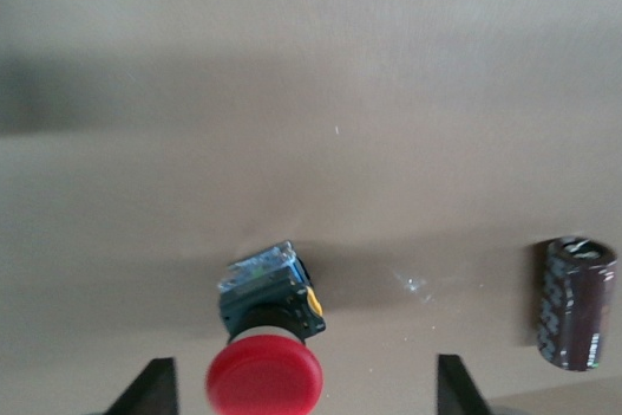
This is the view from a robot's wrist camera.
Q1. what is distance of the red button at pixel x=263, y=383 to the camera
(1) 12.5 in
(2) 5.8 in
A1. 2

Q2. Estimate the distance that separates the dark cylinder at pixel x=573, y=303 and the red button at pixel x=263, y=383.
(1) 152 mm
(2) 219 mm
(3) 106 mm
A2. 1

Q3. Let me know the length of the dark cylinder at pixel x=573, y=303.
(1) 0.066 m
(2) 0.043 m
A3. 1

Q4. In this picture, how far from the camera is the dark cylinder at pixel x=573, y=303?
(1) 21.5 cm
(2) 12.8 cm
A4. 1

